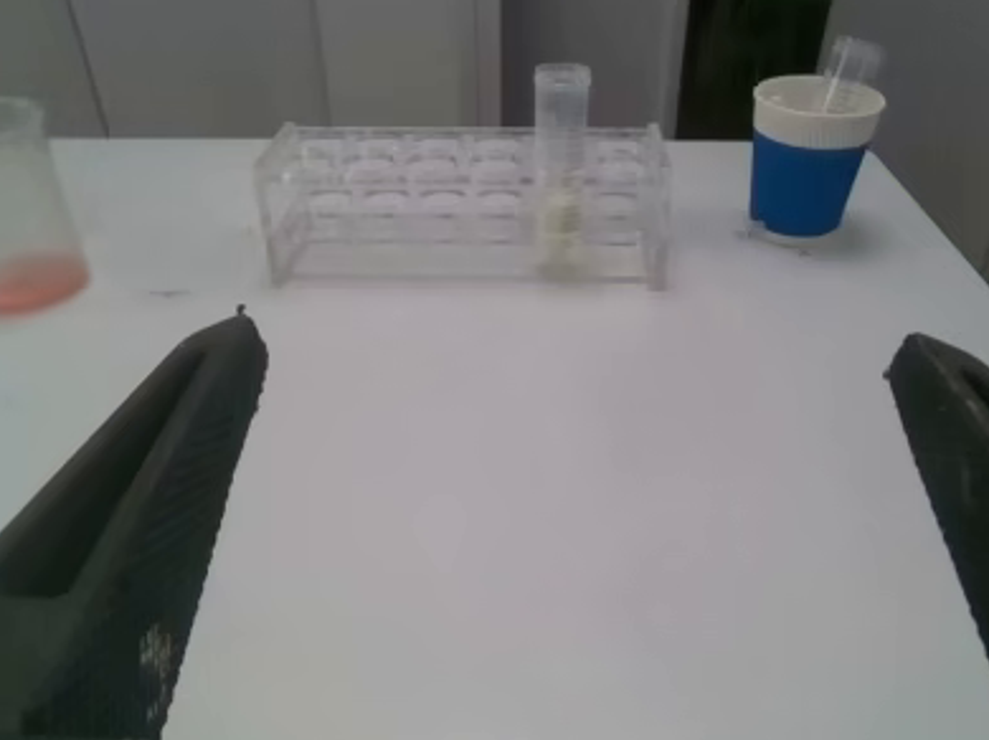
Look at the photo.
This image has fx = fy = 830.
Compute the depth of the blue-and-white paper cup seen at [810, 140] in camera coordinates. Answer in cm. 48.8 cm
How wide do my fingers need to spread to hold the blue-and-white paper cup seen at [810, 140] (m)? 0.063 m
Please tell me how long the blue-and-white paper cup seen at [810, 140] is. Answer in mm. 99 mm
